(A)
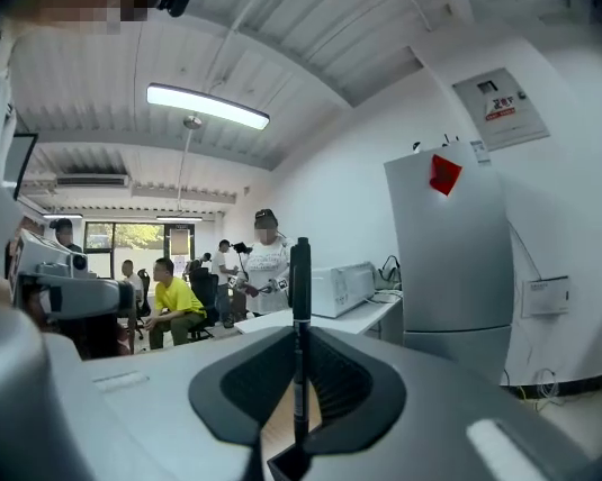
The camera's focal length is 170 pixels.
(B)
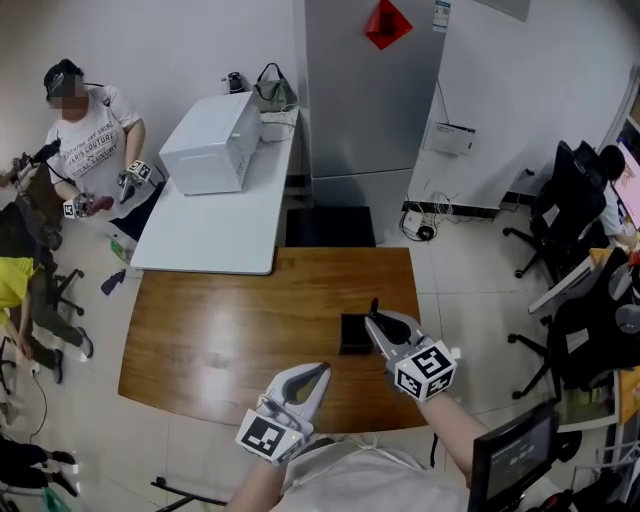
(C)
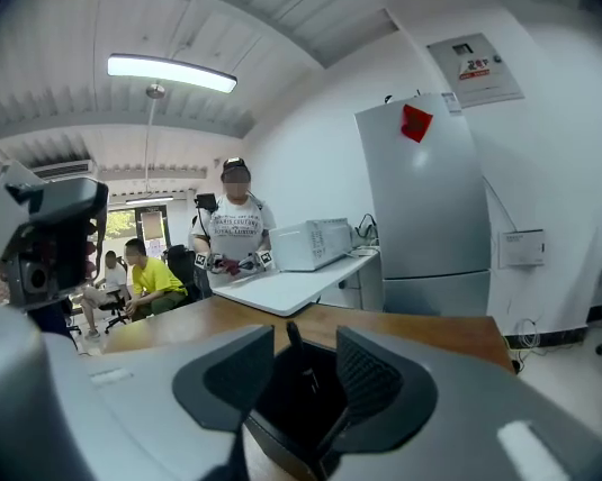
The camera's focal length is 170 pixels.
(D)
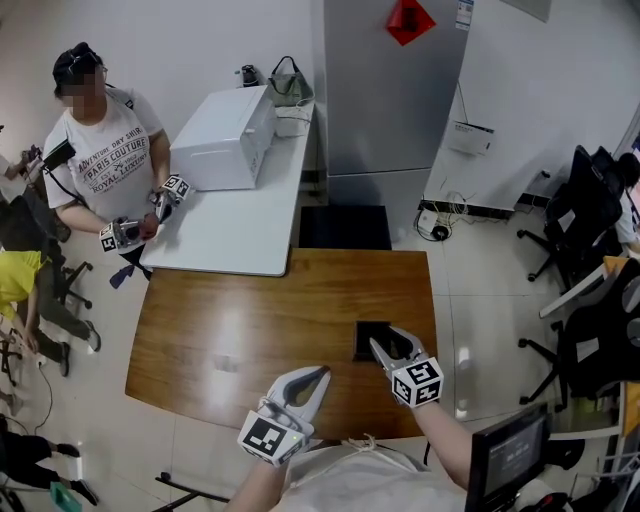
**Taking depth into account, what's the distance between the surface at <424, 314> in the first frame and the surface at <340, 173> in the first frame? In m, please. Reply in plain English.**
The distance separating the surface at <424, 314> in the first frame and the surface at <340, 173> in the first frame is roughly 1.60 m.

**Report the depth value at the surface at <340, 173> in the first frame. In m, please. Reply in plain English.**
The distance between the lens and the surface at <340, 173> in the first frame is 1.80 m.

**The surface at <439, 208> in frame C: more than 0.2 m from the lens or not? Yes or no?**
yes

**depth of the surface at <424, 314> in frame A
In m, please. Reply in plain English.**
The range from the camera to the surface at <424, 314> in frame A is 0.63 m.

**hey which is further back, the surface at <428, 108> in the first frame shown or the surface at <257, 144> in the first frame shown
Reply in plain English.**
As for the surface at <428, 108> in the first frame shown and the surface at <257, 144> in the first frame shown, the farther away is the surface at <257, 144> in the first frame shown.

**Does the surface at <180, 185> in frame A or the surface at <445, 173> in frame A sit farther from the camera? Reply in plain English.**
Of the surface at <180, 185> in frame A and the surface at <445, 173> in frame A, the one farther from the camera is the surface at <180, 185> in frame A.

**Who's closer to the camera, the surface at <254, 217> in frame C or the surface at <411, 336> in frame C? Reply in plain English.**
Of the surface at <411, 336> in frame C and the surface at <254, 217> in frame C, the one nearer the lens is the surface at <411, 336> in frame C.

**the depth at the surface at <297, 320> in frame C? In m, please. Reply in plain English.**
Measured from the camera, the surface at <297, 320> in frame C is 0.43 m away.

